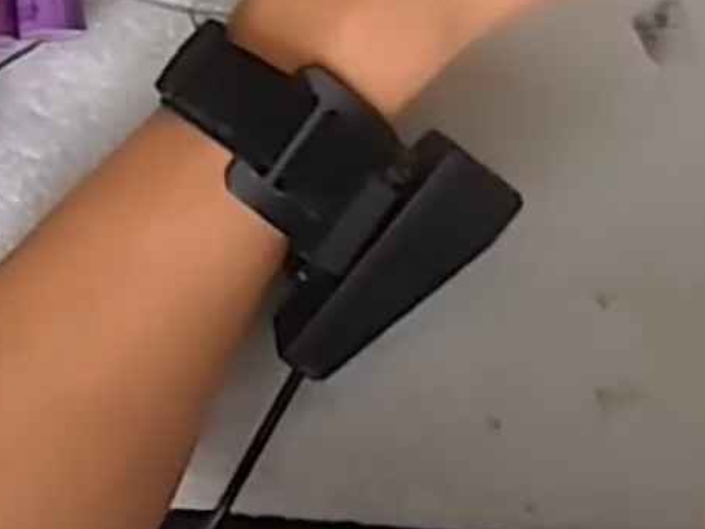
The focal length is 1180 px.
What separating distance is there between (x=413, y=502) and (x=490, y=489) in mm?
22

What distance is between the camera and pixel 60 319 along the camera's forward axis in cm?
26.8

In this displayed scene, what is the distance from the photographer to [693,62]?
0.344 metres

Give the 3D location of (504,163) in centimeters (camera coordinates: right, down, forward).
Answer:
(4.2, -2.8, 33.2)

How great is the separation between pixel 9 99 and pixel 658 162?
0.602 feet

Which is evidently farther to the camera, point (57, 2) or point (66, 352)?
point (57, 2)

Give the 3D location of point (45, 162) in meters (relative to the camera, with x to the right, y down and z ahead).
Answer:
(-0.084, -0.028, 0.316)

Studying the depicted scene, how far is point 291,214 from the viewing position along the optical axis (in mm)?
263

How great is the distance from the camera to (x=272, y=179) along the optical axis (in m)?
0.258

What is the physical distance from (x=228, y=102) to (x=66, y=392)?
2.99 inches

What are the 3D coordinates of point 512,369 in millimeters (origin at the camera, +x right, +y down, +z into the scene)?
(44, 29, 337)

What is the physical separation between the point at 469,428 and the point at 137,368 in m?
0.108

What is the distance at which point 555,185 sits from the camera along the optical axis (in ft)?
1.105

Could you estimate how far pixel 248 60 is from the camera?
263 mm

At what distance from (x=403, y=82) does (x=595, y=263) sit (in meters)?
0.101

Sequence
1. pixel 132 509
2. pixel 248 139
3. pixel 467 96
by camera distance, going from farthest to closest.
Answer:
pixel 467 96
pixel 132 509
pixel 248 139

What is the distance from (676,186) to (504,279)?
0.057 metres

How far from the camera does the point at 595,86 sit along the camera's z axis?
0.338 m

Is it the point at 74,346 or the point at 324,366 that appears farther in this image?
the point at 324,366

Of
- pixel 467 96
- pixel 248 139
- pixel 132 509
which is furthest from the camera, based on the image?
pixel 467 96

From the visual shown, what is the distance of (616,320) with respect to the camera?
1.118ft

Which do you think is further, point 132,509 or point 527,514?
point 527,514

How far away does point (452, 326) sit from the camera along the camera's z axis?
13.25 inches
